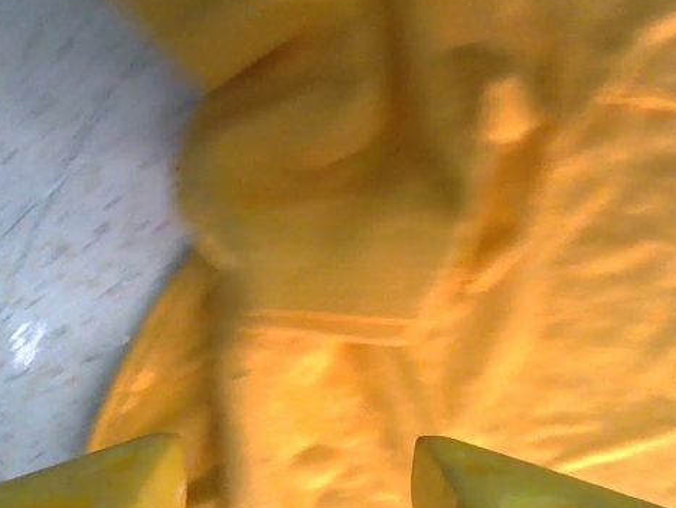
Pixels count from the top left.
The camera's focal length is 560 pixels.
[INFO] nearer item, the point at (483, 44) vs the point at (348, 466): the point at (483, 44)
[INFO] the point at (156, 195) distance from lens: 0.168 metres
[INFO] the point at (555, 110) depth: 0.188 metres
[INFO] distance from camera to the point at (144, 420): 0.180 metres
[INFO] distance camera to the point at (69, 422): 0.181 metres
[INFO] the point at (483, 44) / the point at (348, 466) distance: 0.152 metres
